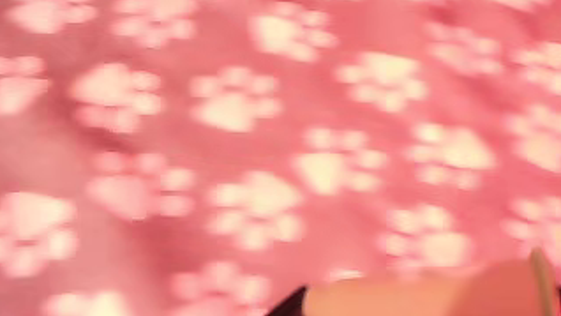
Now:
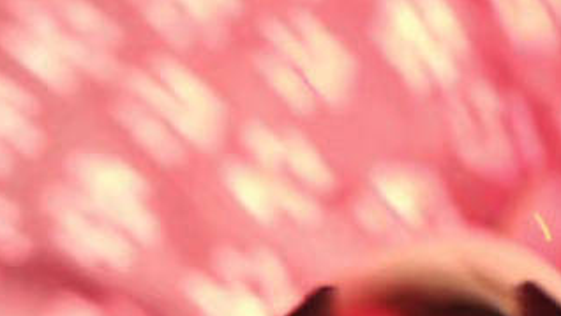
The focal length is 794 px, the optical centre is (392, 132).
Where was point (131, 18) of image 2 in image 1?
[401, 158]
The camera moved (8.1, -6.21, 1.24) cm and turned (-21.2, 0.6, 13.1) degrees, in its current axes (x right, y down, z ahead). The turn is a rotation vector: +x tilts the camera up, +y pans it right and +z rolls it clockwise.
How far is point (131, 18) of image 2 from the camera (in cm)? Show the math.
Same point in image 1: (401, 158)
Lens distortion: small
With the camera's turn undone = (401, 158) rotated by (21.2, -0.6, -13.1) degrees = (364, -146)
Parallax in x = 364 - 131 = 233 px
Pixels from centre = 364 - 392 = -28 px
Depth = (focal length * move right - pixels from centre * move ahead) / parallax = (794 * 8.1 - (-28) * 1.24) / 233 = (6431.4 - (-34.72)) / 233 = 6466.12 / 233 = 27.8 cm
